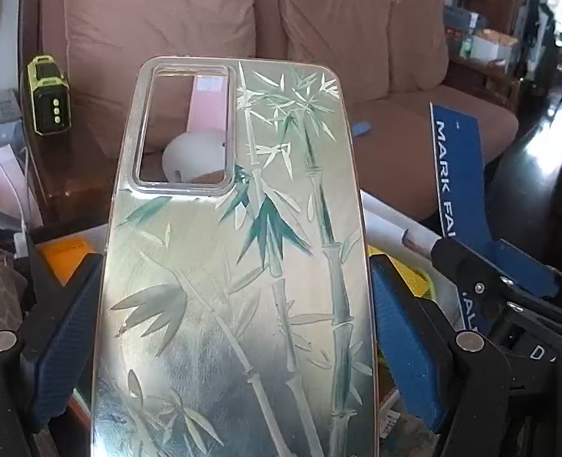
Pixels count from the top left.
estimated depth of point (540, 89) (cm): 349
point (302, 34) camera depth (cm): 114
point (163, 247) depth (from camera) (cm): 11
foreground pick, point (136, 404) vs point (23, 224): point (136, 404)
